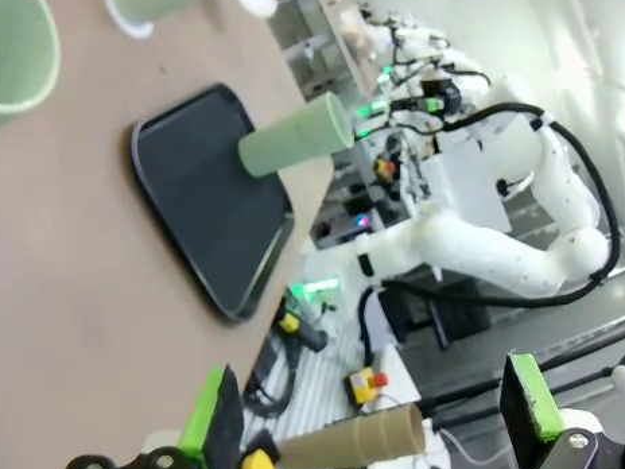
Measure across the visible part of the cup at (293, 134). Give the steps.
Real size ≈ 6.9 cm
Edges: (287, 116), (302, 161)
Size in the image = √((302 - 287)² + (161 - 116)²) = 47 px
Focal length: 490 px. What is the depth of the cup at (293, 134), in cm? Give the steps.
Distance from the camera = focal length · real size / size in the image = 490 · 6.9 / 47 = 71.9 cm
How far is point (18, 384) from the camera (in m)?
0.273
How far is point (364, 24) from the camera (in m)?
2.343
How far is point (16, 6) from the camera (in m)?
0.196
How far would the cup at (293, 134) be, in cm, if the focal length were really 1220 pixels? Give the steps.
Distance from the camera = focal length · real size / size in the image = 1220 · 6.9 / 47 = 179.1 cm
